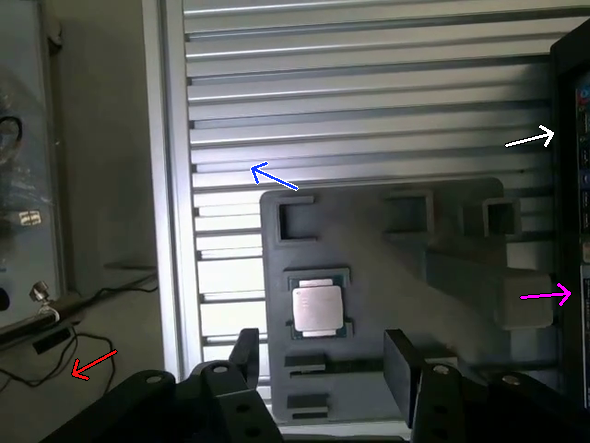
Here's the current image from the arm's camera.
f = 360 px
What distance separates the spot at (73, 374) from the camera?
46 inches
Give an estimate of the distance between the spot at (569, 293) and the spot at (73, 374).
54 inches
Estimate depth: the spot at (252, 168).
13 inches
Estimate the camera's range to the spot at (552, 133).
12 inches
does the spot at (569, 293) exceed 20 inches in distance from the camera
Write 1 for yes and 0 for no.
0
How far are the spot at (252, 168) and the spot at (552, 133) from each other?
11 inches
